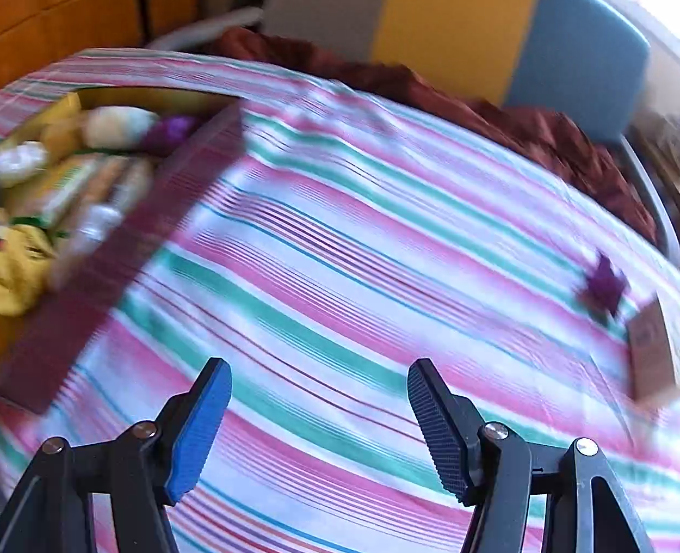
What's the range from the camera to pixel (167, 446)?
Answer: 0.065 m
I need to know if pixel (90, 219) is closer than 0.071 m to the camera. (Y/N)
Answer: N
